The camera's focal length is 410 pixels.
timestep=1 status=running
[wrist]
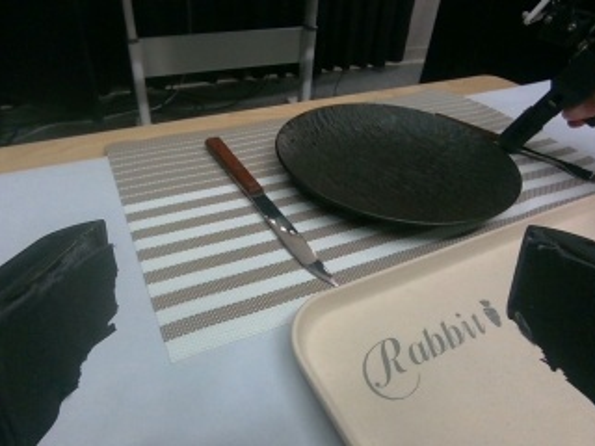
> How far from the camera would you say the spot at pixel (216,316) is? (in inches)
Its depth is about 9.2 inches.
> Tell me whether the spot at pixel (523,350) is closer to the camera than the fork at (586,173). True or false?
True.
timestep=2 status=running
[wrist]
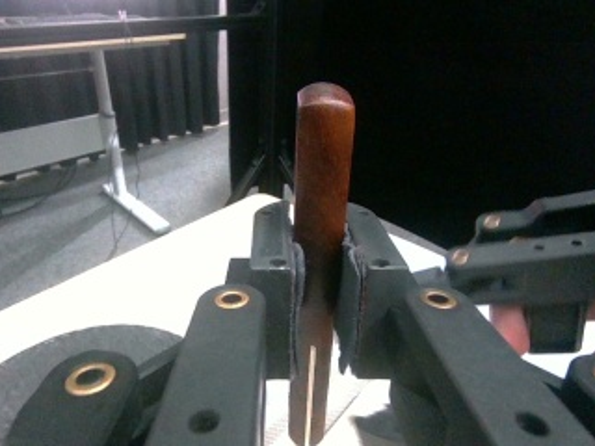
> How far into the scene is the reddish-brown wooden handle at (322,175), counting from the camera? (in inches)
The camera is 3.4 inches from the reddish-brown wooden handle at (322,175).
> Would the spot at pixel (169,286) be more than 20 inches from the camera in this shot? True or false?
False.
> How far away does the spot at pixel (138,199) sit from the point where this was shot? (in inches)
The camera is 71.0 inches from the spot at pixel (138,199).
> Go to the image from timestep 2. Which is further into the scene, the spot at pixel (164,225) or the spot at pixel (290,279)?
The spot at pixel (164,225).
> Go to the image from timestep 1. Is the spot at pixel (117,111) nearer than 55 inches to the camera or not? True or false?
False.
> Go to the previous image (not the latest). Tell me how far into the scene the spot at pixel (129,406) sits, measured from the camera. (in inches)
I'd estimate 7.3 inches.
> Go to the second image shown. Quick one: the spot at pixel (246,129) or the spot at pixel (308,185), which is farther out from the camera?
The spot at pixel (246,129) is further.
